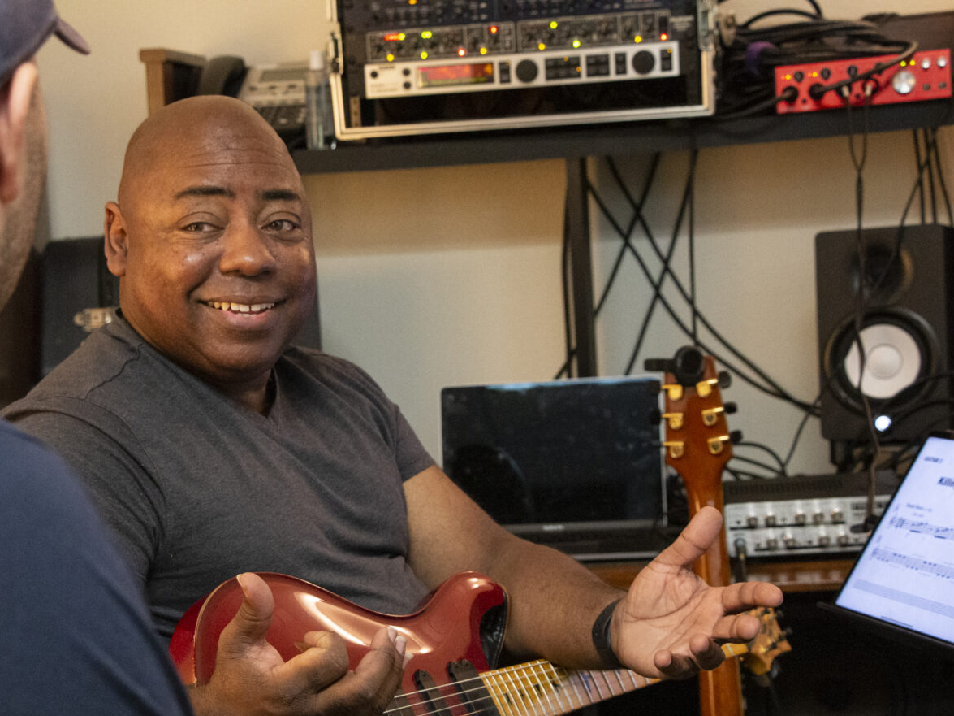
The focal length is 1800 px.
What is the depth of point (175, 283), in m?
1.795
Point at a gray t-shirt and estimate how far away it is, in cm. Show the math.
Pixel: (236, 470)
Endpoints: (6, 409), (403, 526)
Size in the image = √((403 - 6)² + (526 - 409)²) = 414 px
Physical size ≈ 40.4 cm
Distance from the camera = focal length · physical size / size in the image = 1800 · 40.4 / 414 = 175.7 cm
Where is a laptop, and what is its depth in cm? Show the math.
Pixel: (563, 462)
Endpoints: (440, 415), (663, 501)
Size in the image = √((663 - 440)² + (501 - 415)²) = 239 px
Physical size ≈ 30.7 cm
Distance from the camera = focal length · physical size / size in the image = 1800 · 30.7 / 239 = 231.2 cm
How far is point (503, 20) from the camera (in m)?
2.288
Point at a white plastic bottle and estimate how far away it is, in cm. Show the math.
Pixel: (318, 104)
Endpoints: (316, 51), (319, 149)
Size in the image = √((319 - 316)² + (149 - 51)²) = 98 px
Physical size ≈ 13.3 cm
Distance from the camera = focal length · physical size / size in the image = 1800 · 13.3 / 98 = 244.3 cm
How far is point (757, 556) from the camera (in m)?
2.152
